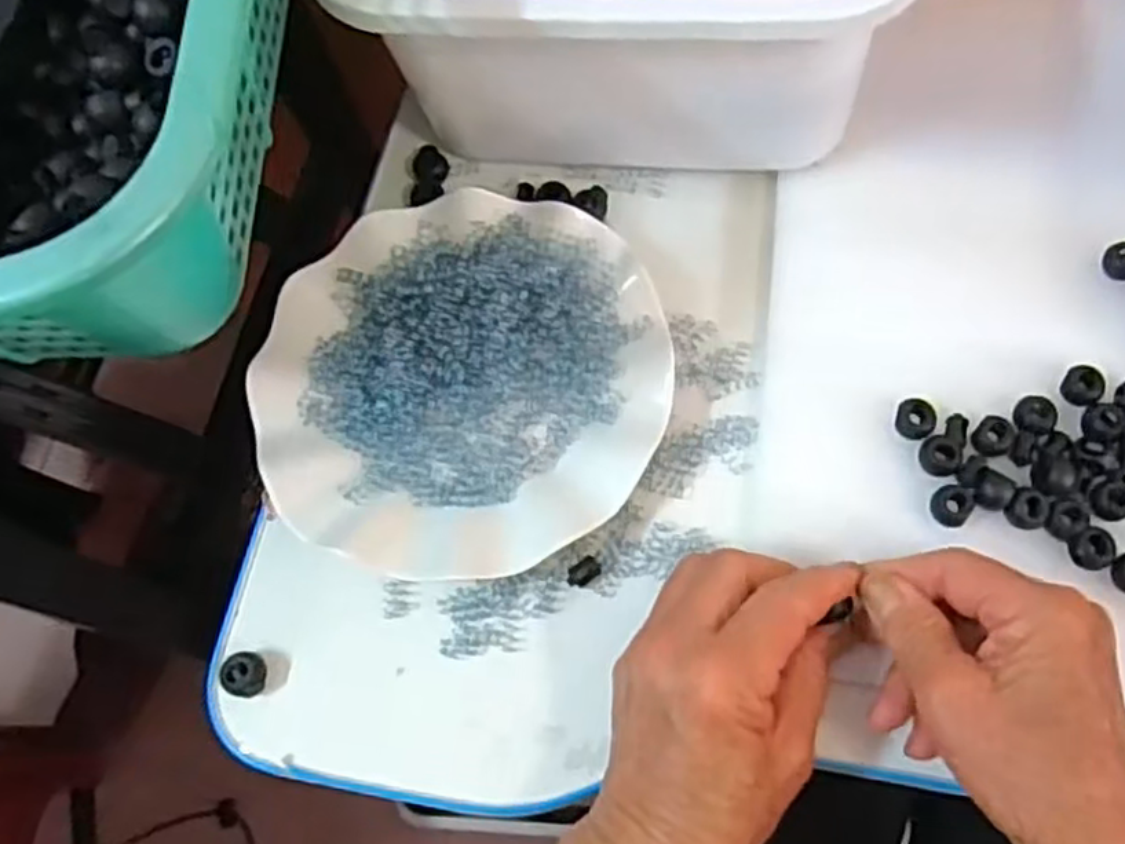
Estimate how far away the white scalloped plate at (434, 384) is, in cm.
41.4
